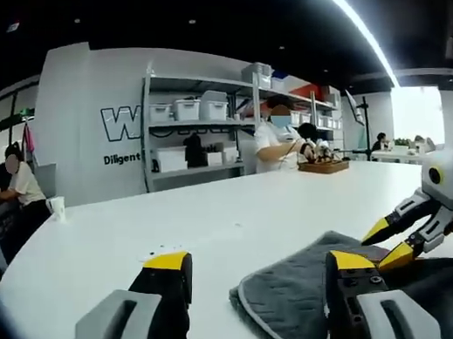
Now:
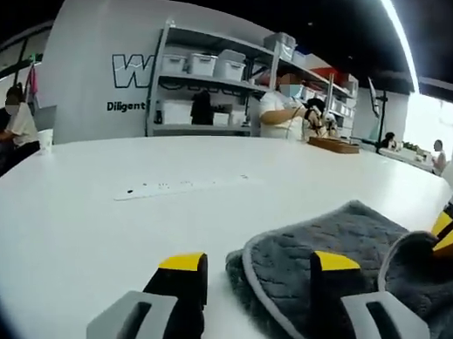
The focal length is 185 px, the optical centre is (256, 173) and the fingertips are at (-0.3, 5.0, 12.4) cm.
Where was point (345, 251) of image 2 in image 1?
[313, 277]
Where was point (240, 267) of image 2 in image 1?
[238, 298]
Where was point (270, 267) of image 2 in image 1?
[257, 296]
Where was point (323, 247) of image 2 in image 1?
[295, 278]
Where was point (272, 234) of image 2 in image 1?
[257, 273]
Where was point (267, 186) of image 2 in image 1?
[258, 229]
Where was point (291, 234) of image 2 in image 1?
[271, 271]
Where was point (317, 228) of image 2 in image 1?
[292, 263]
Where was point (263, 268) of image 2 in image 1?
[254, 299]
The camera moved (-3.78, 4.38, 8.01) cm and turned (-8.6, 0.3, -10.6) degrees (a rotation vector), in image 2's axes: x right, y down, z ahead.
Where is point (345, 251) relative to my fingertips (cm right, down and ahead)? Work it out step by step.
In image 1: (313, 277)
Lens distortion: too large to triangulate
Estimated depth: about 16.7 cm
Right of the camera: about 9.4 cm
Down from the camera: about 8.3 cm
From the fingertips = (right, down, depth) - fingertips = (9.4, 8.3, 16.7) - (-0.3, 5.0, 12.4) = (9.7, 3.3, 4.3) cm
Between the fingers? no
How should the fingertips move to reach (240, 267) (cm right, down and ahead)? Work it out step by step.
In image 1: (238, 298)
Lens distortion: too large to triangulate
Estimated depth: about 13.2 cm
Right of the camera: about -1.2 cm
Down from the camera: about 7.5 cm
From the fingertips = (right, down, depth) - fingertips = (-1.2, 7.5, 13.2) - (-0.3, 5.0, 12.4) = (-0.9, 2.5, 0.8) cm
Between the fingers? no
